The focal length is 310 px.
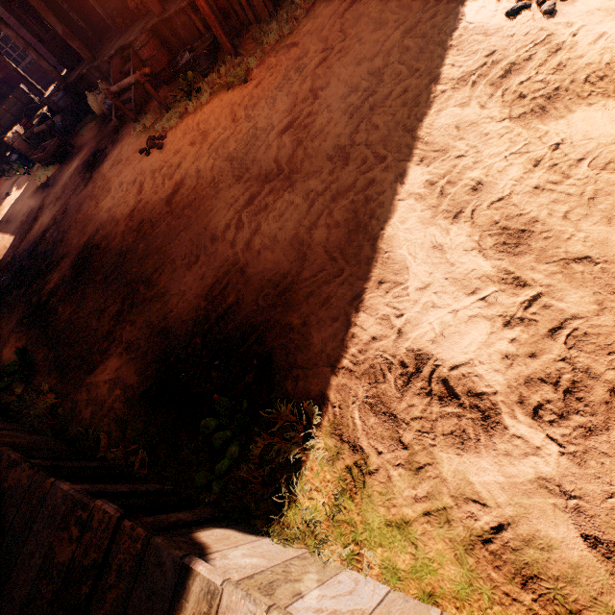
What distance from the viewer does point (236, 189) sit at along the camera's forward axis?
4.39 meters

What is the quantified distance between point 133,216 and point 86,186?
11.6 feet

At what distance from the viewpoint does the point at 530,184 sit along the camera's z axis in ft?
7.82

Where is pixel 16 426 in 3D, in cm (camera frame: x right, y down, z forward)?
(-377, 154, 399)

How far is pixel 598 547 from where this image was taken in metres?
1.47

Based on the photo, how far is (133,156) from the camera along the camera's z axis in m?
7.21

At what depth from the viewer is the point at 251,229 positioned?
385 centimetres

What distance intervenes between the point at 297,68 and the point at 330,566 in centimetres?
653

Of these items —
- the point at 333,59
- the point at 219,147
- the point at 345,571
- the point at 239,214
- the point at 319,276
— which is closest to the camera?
the point at 345,571

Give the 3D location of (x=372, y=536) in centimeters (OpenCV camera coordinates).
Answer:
(39, 139, 187)

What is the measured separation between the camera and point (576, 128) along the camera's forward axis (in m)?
2.43

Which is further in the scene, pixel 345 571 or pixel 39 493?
pixel 39 493

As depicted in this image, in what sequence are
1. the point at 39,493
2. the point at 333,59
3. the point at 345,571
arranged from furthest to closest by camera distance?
1. the point at 333,59
2. the point at 39,493
3. the point at 345,571

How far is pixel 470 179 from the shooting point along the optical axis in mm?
2646

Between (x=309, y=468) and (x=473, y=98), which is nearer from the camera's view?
(x=309, y=468)

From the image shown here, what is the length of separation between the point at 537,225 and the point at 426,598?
248cm

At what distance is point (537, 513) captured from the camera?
5.26 feet

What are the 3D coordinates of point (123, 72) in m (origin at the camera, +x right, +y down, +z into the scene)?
(-5.29, -6.76, 8.84)

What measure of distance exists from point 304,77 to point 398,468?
5.62 m

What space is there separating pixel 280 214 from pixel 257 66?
172 inches

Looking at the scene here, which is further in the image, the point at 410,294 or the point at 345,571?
the point at 410,294

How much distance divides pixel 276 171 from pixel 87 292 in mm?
3809

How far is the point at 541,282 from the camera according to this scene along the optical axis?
206 cm
